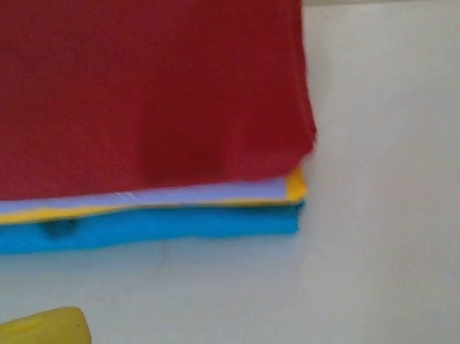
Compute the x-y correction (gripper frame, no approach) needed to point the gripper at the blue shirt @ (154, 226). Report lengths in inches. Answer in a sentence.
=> In the gripper's frame, pointing the fingers straight at the blue shirt @ (154, 226) calls for a shift of 2.6 in to the left and 1.6 in down.
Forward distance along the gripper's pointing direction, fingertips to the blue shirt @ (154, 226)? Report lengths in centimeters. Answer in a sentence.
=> Only counting the approach direction, the blue shirt @ (154, 226) is forward of the fingertip plane by 10.9 cm.
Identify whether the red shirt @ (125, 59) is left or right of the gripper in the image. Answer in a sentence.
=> Relative to the gripper, the red shirt @ (125, 59) is on the left.
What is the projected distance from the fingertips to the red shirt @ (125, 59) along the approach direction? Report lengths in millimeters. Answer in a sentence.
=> Looking down the gripper's axis, the fingertips are behind the red shirt @ (125, 59) by 120 mm.
